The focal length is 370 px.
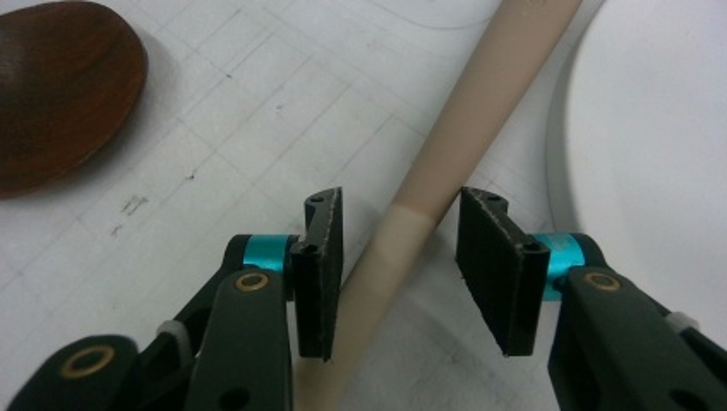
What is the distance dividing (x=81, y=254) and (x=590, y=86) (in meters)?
0.167

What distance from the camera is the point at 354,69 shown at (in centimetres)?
13.3

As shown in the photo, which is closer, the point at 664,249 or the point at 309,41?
the point at 664,249

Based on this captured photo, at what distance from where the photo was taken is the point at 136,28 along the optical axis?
148mm

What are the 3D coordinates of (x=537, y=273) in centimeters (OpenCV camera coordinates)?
(3.0, 1.2, 6.5)

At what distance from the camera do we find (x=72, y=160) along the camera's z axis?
116mm

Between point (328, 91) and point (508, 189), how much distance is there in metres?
0.069

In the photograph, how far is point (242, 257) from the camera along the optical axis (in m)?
0.072

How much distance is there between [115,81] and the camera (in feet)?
0.414

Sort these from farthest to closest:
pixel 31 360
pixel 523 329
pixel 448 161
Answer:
pixel 31 360, pixel 448 161, pixel 523 329

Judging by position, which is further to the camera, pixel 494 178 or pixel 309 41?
pixel 309 41

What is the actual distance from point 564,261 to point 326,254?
4.5 cm

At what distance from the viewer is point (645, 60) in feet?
0.363

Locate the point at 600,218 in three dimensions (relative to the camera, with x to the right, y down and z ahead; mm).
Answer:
(62, 4, 98)

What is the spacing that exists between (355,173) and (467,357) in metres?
0.063

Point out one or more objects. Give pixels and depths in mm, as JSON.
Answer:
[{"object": "handle", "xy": [429, 197], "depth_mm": 89}]

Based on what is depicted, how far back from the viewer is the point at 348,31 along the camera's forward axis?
0.138m

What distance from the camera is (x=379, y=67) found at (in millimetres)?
132
